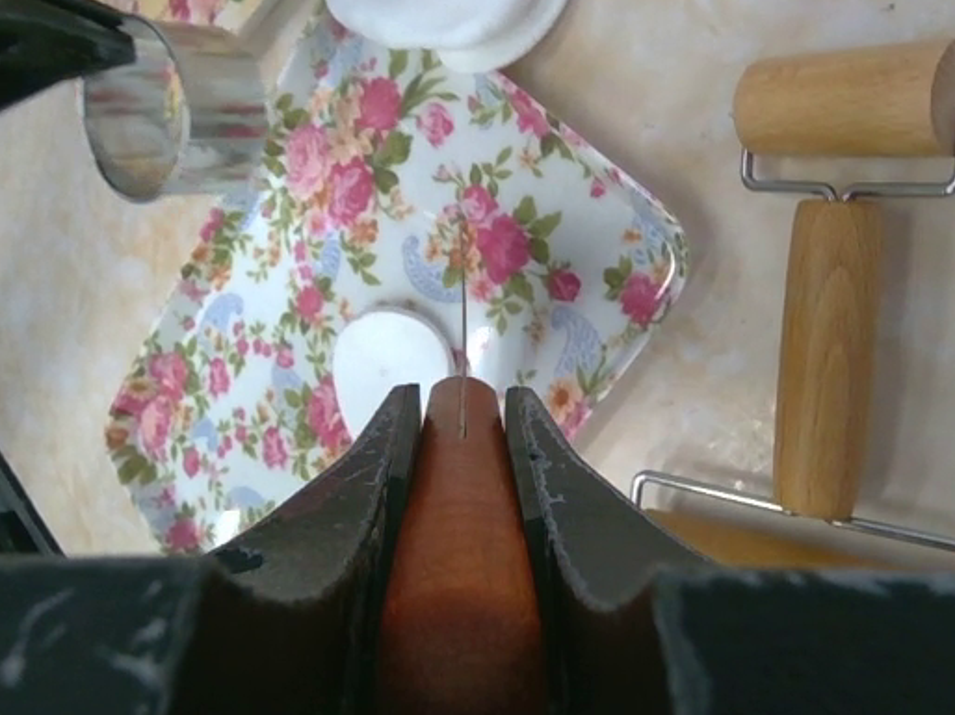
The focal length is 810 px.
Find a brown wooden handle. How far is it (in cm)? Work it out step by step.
Pixel: (833, 270)
Edge pixels: (813, 516), (839, 203)
Size in the image = sqrt((839 - 813)**2 + (516 - 203)**2) = 314 px
Actual size ~ 8.8 cm
Distance from the camera = focal length * actual size / size in the image = 810 * 8.8 / 314 = 22.7 cm
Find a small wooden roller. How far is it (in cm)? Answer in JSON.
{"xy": [859, 103], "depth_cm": 20.9}
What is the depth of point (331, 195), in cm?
37.0
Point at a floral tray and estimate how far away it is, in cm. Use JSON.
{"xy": [417, 147], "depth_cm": 34.2}
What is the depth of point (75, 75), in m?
0.296
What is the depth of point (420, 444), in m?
0.118
